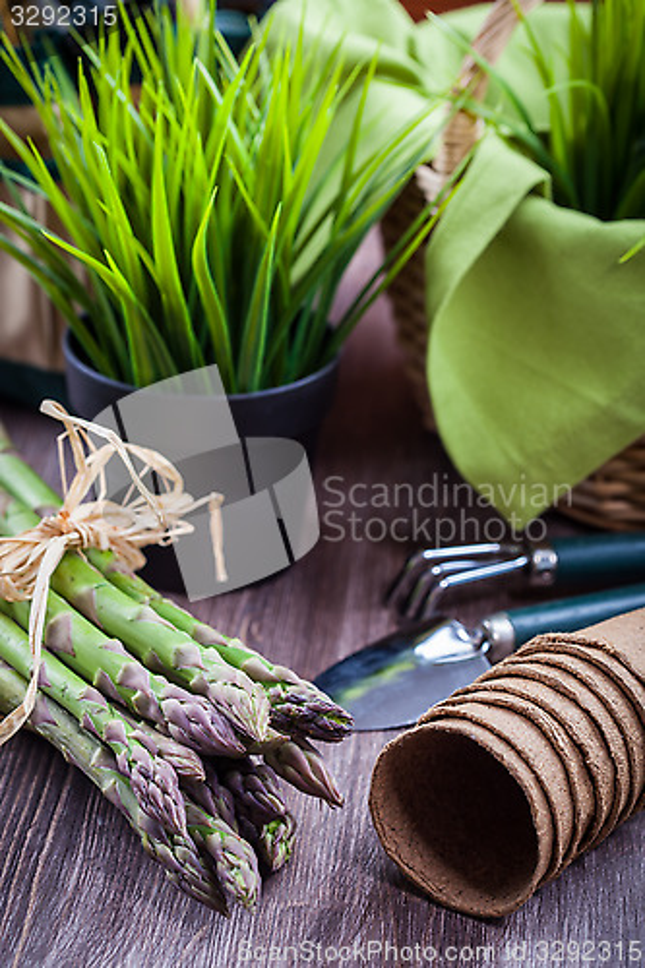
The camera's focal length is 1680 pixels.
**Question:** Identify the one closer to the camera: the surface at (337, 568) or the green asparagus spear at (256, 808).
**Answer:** the green asparagus spear at (256, 808)

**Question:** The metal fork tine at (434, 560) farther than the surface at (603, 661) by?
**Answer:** roughly 14.8 cm

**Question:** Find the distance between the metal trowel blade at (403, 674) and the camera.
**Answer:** roughly 70.5 cm

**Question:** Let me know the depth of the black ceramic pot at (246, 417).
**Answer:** roughly 72.0 cm

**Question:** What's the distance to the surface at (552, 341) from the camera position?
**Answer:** roughly 74.8 cm

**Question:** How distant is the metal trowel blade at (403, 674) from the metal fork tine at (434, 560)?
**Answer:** roughly 8.5 cm

